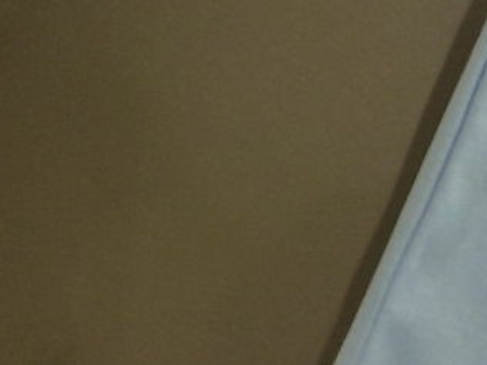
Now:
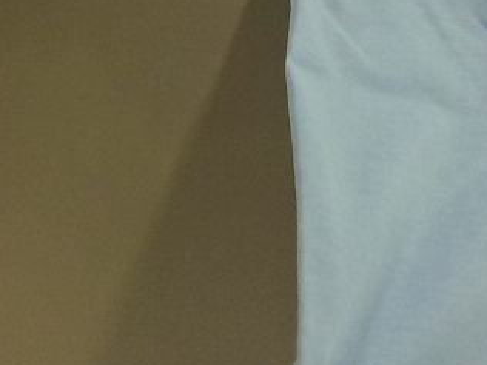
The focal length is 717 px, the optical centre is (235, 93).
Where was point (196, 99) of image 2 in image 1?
out of view
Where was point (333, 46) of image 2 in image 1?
out of view
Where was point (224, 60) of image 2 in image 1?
out of view
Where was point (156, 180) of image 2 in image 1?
out of view
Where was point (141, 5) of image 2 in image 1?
out of view
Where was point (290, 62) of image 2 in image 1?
out of view
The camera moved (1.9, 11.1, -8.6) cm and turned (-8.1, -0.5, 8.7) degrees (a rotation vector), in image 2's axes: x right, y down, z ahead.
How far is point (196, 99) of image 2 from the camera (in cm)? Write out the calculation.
Match in image 1: out of view, so can't triangulate
Depth by eye ~ 25.8 cm
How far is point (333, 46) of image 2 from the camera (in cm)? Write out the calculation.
Match in image 1: out of view, so can't triangulate
Depth by eye ~ 25.1 cm
